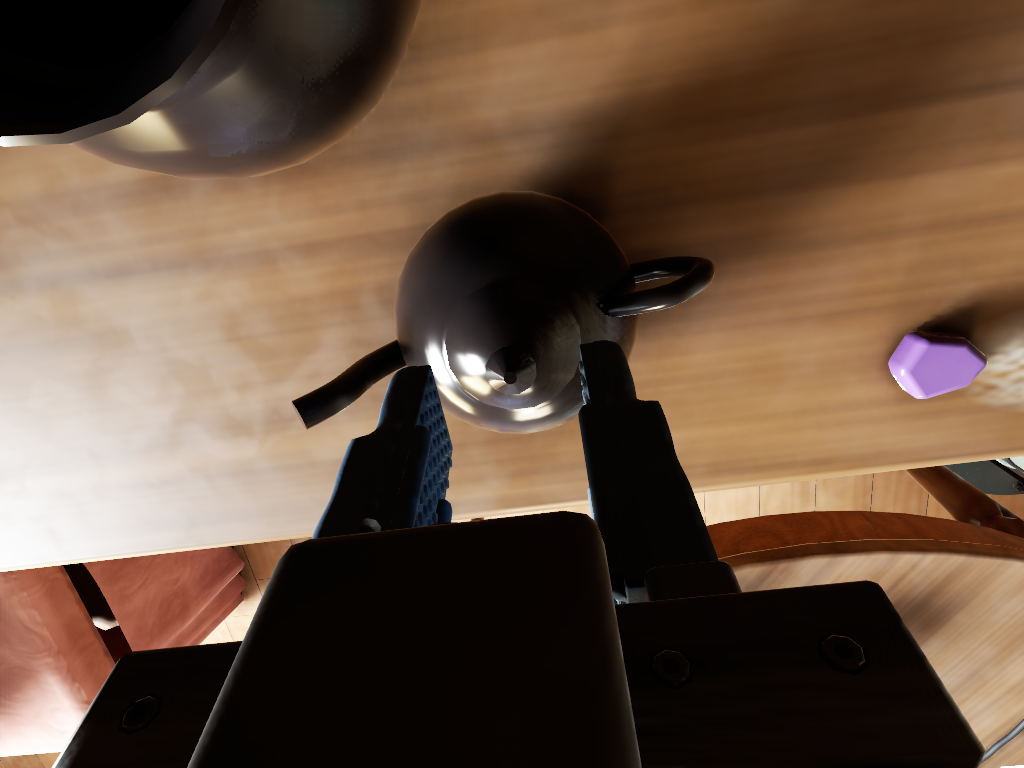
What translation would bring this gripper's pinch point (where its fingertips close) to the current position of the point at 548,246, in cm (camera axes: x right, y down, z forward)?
(1.1, -4.8, 3.0)

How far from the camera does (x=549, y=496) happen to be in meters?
0.292

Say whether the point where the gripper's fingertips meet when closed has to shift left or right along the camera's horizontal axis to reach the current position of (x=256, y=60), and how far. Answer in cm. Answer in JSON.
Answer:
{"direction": "left", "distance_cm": 5.6}

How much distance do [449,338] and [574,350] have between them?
0.040 m

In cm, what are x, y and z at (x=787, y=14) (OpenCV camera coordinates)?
(9.9, -13.3, 21.3)

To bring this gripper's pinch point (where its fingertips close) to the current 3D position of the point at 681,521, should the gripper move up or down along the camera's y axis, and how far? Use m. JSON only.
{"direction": "down", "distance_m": 0.018}

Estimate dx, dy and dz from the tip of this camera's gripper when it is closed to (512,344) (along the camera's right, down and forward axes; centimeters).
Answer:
(0.0, -1.6, 2.0)

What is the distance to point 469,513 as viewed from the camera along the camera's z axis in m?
0.298

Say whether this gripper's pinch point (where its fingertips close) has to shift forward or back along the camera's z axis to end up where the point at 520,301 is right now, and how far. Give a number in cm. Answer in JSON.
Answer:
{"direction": "forward", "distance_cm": 2.3}

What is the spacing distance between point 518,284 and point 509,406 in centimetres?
4.1

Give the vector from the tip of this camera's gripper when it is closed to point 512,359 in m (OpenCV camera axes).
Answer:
(0.000, -0.011, 0.010)

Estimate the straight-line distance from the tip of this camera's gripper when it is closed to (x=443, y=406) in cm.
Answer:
6.7

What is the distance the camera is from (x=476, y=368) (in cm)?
18.6

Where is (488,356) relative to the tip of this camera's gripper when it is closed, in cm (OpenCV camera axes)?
(-0.7, -1.2, 2.3)

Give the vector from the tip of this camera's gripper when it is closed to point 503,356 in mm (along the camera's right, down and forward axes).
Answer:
(-3, -12, 11)

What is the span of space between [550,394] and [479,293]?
41 mm

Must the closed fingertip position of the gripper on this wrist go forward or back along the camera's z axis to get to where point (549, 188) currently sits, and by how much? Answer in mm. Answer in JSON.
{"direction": "forward", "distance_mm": 80}

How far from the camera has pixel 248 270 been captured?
255mm

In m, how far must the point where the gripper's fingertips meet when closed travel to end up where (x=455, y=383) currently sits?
0.046

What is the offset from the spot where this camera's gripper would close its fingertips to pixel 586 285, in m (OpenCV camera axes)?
(0.024, -0.035, 0.031)
